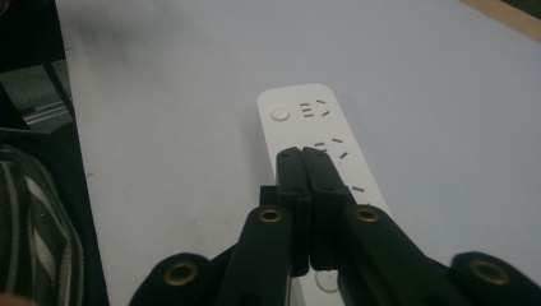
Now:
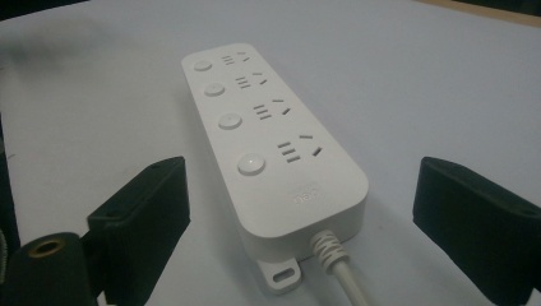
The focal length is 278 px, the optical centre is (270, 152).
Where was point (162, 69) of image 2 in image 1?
[230, 84]
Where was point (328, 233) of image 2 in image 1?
out of view
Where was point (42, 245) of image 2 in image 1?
on the gripper
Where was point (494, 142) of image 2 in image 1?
out of view
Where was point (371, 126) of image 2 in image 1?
[443, 219]
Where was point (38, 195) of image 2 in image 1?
[117, 230]
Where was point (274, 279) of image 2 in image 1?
out of view
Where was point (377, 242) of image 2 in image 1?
out of view
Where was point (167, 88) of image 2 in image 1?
[235, 114]
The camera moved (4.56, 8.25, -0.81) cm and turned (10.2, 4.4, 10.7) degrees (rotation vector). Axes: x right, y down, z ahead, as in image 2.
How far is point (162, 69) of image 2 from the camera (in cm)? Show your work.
Match in image 1: (230, 84)
Lens distortion: small
Without the rotation = (230, 84) rotated by (-10.2, -4.4, -10.7) degrees = (202, 144)
Shift in y = 144 - 69 = 75 px
Pixels from centre = 144 - 152 = -8 px
Depth = (focal length * move down - pixels from centre * move ahead) / shift = (278 * 8.25 - (-8) * (-0.81)) / 75 = (2293.5 - 6.48) / 75 = 2287.02 / 75 = 30.5 cm
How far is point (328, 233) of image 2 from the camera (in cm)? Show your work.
Match in image 1: out of view, so can't triangulate
Estimated depth ~ 12.8 cm
